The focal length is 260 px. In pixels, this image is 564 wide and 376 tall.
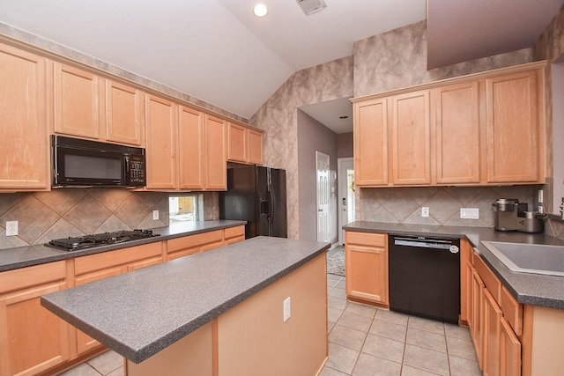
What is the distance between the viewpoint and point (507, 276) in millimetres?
1230

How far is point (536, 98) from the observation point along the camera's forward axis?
2.29m

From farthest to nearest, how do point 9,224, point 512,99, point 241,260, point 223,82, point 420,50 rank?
point 223,82, point 420,50, point 512,99, point 9,224, point 241,260

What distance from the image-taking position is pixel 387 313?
8.82 feet

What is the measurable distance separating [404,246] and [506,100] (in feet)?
5.44

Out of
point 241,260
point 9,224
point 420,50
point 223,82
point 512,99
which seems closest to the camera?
point 241,260

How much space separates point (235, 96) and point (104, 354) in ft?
11.6

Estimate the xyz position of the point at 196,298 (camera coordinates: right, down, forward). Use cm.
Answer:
(-32, 42, 98)

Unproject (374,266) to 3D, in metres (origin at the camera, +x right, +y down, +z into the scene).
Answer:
(0.99, 0.84, 2.73)

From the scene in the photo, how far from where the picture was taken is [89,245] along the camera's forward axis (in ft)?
6.75

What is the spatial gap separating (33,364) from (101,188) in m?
1.40

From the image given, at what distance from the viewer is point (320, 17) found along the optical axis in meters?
2.96

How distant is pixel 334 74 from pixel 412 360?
361cm

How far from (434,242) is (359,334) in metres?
1.10

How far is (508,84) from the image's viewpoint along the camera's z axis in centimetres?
239

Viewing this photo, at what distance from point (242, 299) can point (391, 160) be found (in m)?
2.46

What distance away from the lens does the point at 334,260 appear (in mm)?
4629

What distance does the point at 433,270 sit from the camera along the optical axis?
2430 mm

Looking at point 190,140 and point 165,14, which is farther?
point 190,140

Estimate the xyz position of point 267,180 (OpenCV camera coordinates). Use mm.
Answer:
(-214, -117, 3768)

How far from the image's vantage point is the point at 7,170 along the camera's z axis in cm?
182

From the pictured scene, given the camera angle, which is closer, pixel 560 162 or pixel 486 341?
pixel 486 341
